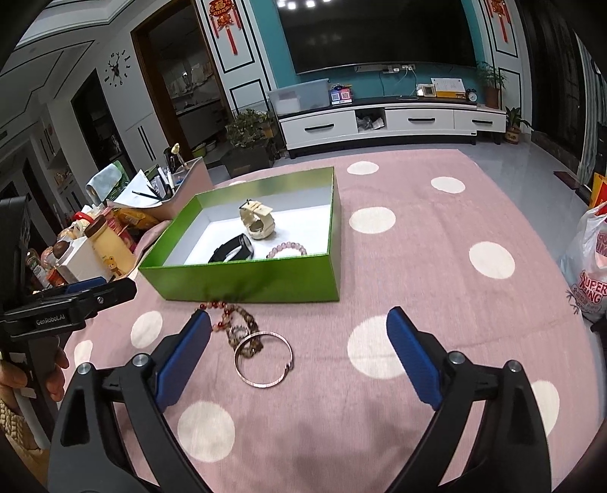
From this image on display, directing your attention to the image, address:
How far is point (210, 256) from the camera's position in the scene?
37.9 cm

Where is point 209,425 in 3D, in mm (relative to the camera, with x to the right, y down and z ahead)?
(-91, 180, 170)

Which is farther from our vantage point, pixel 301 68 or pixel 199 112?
pixel 199 112

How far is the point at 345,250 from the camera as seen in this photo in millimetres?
316

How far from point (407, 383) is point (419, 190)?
1.086 feet

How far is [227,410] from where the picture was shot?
18.2 cm

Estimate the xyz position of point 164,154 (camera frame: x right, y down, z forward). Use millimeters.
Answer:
(-374, -254, 530)

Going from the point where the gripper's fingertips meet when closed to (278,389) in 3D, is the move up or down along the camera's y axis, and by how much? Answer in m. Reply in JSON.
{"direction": "down", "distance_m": 0.101}

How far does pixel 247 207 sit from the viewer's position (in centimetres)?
35.2

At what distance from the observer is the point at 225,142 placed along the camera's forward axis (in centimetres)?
336.9

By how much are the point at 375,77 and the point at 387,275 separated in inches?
80.74

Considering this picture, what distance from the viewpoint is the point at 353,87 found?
5.480ft

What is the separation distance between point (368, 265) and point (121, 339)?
0.40 m

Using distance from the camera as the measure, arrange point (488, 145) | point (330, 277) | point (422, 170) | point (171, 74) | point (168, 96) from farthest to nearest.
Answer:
point (171, 74), point (168, 96), point (488, 145), point (422, 170), point (330, 277)

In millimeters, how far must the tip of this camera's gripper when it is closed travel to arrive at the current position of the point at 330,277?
104

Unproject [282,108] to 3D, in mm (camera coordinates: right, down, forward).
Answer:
(-144, -1105, 1633)

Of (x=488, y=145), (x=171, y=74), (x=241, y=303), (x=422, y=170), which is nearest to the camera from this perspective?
(x=241, y=303)

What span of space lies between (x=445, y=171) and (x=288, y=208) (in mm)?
345

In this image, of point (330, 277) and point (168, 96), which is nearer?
point (330, 277)

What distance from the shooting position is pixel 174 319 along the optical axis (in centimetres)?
29.1

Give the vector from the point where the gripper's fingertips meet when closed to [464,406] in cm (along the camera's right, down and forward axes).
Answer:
(4.7, 1.0, -8.6)

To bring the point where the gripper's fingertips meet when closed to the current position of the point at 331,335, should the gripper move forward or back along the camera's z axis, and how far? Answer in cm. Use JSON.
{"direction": "forward", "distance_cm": 9.8}

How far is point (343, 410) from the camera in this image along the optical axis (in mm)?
165

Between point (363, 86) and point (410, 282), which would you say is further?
point (363, 86)

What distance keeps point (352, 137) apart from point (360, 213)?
1.59 m

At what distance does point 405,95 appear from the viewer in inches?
62.97

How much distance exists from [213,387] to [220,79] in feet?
7.82
